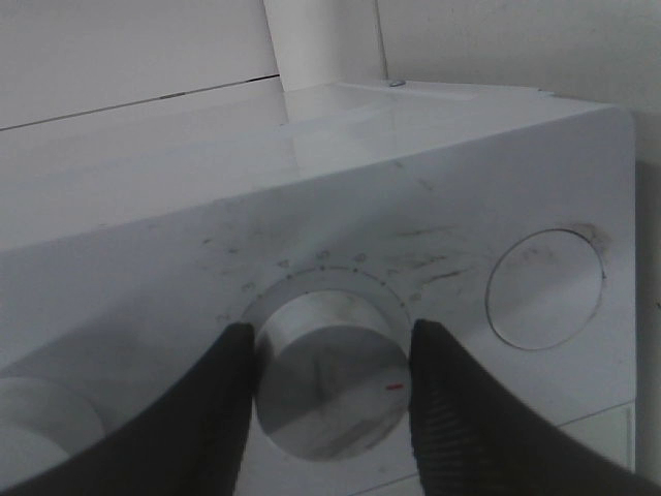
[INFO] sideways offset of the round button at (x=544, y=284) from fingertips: Right by 5.9cm
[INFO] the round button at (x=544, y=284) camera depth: 14.2cm
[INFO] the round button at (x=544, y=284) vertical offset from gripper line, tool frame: Up by 0.7cm
